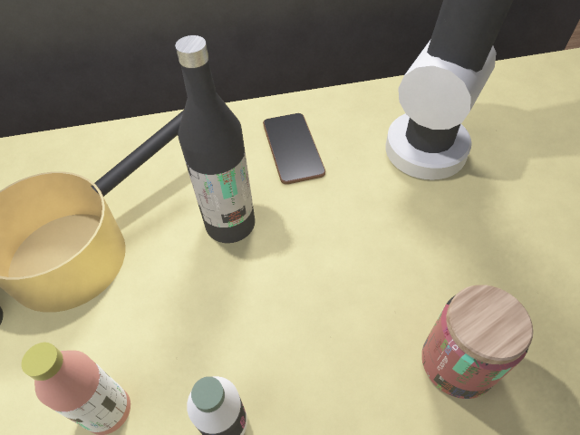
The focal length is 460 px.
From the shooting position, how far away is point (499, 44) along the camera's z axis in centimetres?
112.7

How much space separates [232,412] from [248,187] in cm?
28.8

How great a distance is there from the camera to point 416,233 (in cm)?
67.6

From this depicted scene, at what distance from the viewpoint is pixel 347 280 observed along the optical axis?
633mm

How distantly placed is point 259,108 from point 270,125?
6.1 cm

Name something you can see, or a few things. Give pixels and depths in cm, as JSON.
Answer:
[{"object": "jar", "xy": [477, 341], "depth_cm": 44.8}, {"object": "bottle", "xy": [76, 388], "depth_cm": 42.7}, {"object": "pot", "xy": [62, 227], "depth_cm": 69.4}, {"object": "phone", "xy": [293, 149], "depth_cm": 77.4}]

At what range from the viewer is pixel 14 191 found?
63.3 cm

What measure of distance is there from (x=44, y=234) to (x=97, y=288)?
14.5 cm

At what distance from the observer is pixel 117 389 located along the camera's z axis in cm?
50.6

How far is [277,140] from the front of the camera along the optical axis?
2.586 ft

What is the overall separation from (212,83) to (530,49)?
3.286ft

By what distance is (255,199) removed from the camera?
0.72 metres

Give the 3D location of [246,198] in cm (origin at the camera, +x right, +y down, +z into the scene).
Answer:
(-5.9, -2.5, 62.2)

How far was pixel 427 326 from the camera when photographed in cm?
59.0

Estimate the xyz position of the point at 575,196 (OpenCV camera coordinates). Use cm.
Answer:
(44.2, -3.3, 71.0)

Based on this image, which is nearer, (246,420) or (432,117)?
(246,420)

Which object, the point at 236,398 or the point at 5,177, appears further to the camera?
the point at 5,177

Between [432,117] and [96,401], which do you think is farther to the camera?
[432,117]
